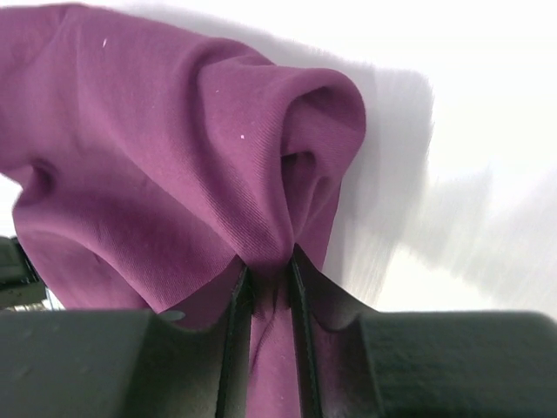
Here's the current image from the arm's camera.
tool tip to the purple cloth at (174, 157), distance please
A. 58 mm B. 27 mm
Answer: A
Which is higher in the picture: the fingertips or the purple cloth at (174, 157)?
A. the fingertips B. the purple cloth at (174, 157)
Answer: B
